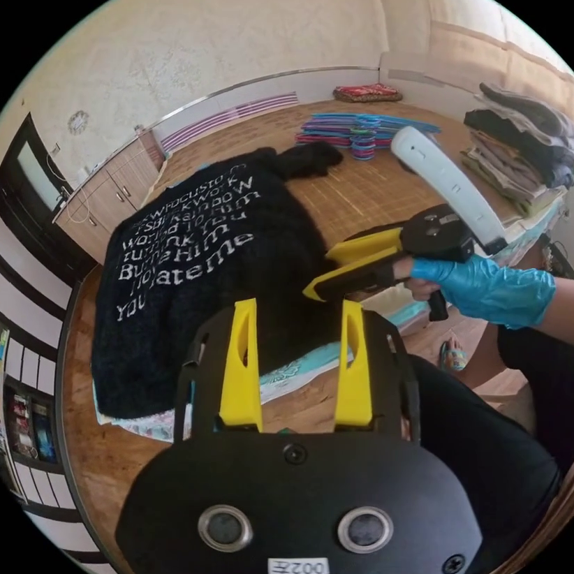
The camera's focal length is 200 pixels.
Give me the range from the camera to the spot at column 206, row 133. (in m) 1.347 m.
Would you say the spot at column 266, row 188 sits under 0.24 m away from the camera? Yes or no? No.
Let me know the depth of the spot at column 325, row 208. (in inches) 15.0 in.
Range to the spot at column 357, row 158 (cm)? 48.8 cm.
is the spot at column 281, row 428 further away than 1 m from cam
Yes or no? No.
